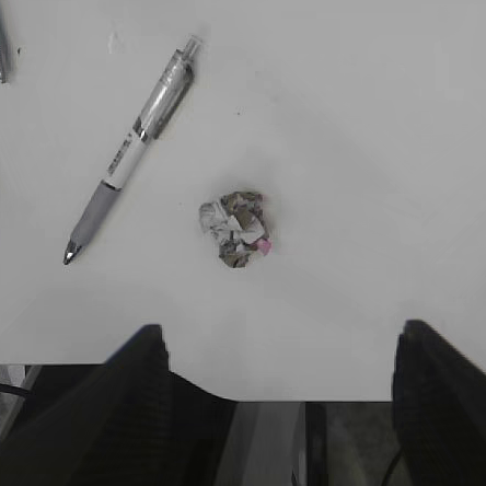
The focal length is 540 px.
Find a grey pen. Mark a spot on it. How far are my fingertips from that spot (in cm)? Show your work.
Where the fingertips would meet: pixel (278, 337), depth ≈ 12.1 cm
Grey pen: pixel (175, 81), depth ≈ 29.4 cm
Ahead = object depth - fingertip depth = 29.4 - 12.1 = 17.3 cm
Right of the fingertips ≈ -5.8 cm
Down from the fingertips ≈ -10.4 cm
Distance = √(ahead² + right² + down²) = √(17.3² + (-5.8)² + (-10.4)²) = 21.0 cm
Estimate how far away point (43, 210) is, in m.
0.319
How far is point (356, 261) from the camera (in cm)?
31.1
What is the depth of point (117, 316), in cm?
32.6
